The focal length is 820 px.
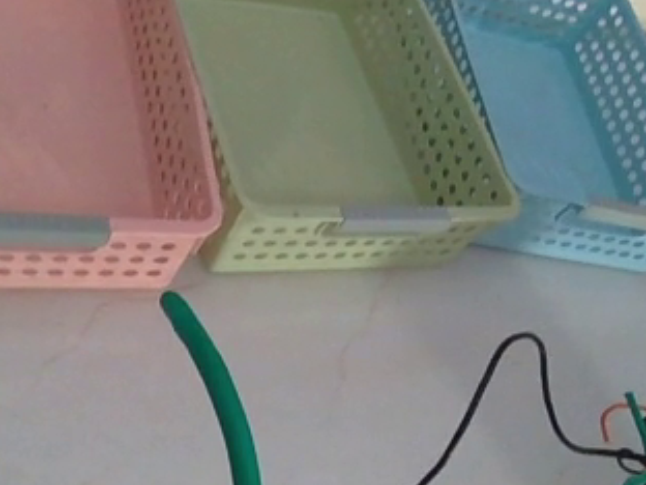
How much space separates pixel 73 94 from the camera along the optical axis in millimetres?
557

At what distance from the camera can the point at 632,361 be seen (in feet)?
2.11

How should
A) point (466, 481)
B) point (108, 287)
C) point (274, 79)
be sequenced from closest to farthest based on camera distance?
point (108, 287), point (466, 481), point (274, 79)

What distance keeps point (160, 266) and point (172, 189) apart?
0.06 metres

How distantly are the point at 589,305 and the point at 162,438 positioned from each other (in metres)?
0.37

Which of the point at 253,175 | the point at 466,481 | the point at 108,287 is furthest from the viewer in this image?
the point at 253,175

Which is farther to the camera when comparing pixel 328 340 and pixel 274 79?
pixel 274 79

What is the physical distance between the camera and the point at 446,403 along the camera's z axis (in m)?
0.55

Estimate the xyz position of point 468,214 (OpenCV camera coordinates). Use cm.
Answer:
(9.1, -1.7, 53.2)

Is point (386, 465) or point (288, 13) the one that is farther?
point (288, 13)

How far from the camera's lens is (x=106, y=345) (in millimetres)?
464

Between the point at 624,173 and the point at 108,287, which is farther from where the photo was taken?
the point at 624,173

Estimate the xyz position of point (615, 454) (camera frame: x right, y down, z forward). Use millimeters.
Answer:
(199, 146, 571)

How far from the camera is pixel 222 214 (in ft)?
1.59

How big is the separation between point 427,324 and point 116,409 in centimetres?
23.3

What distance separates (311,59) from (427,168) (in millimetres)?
139

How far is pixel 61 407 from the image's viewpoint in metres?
0.43

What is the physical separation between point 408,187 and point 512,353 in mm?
148

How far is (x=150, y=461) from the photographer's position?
0.43m

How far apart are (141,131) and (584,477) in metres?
0.38

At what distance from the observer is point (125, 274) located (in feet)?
1.55

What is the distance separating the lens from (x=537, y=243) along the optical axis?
2.121 feet

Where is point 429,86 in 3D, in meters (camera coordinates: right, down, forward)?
(0.079, -0.118, 0.639)
